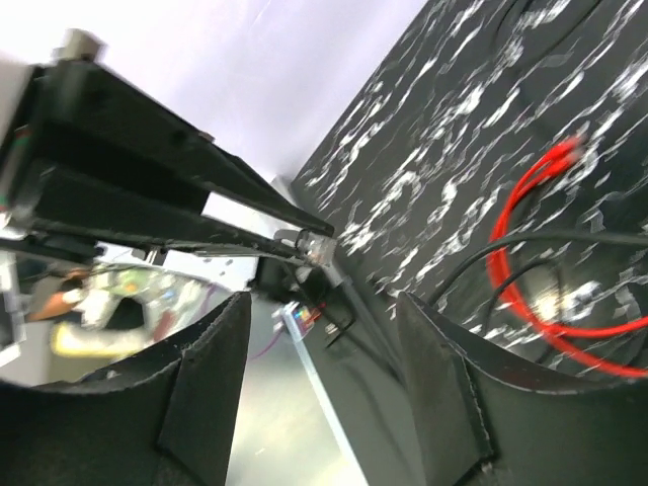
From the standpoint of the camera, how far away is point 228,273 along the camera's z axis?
53.4 cm

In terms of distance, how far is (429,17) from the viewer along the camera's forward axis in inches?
26.61

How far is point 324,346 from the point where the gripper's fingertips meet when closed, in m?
0.496

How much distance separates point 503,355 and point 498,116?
521mm

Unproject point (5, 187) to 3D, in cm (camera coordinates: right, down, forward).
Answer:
(-11.2, -2.1, 13.6)

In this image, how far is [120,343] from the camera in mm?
1673

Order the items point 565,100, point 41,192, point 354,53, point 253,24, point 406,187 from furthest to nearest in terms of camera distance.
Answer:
point 354,53, point 253,24, point 406,187, point 565,100, point 41,192

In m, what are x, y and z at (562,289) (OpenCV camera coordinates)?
(0.249, 0.044, 0.417)

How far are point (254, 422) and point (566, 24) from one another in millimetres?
758

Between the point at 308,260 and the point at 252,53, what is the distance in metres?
0.619

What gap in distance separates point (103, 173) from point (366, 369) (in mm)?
472

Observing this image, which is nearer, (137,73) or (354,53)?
(137,73)

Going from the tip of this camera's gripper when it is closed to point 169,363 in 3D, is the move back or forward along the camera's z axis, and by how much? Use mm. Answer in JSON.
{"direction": "back", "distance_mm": 69}

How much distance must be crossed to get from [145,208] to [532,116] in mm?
494

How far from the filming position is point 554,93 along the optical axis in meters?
0.483

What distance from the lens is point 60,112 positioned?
0.438 ft

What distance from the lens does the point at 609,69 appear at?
0.446 m

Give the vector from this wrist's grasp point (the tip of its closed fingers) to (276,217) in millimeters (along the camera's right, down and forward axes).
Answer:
(-22, -33, 35)

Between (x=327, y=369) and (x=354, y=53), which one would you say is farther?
(x=354, y=53)

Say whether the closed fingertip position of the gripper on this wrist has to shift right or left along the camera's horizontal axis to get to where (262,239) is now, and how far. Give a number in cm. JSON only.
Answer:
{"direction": "left", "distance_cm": 2.9}

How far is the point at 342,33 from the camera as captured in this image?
72.4 centimetres

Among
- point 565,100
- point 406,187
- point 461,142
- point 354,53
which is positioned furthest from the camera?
point 354,53

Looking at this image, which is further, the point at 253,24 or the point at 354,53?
the point at 354,53

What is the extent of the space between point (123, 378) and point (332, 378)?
0.557m

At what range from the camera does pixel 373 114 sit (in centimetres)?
70.7

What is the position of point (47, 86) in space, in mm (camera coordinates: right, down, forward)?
(-98, -56, 137)

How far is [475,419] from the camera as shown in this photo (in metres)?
0.070
